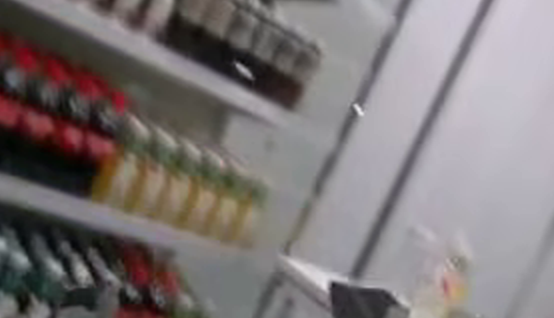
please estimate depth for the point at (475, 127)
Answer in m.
3.03 m
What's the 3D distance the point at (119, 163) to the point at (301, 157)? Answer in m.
0.48 m
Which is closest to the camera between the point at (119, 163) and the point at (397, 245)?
The point at (119, 163)
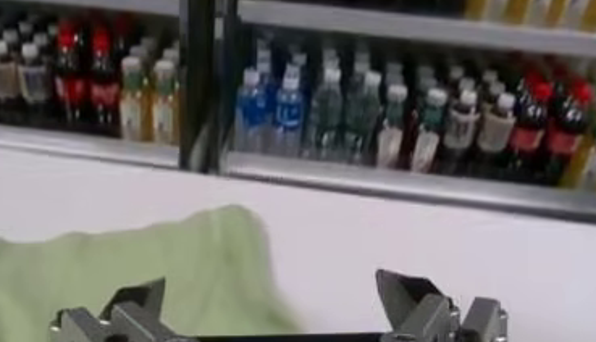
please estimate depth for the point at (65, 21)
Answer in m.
1.15 m
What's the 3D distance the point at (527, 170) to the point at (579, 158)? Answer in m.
0.10 m
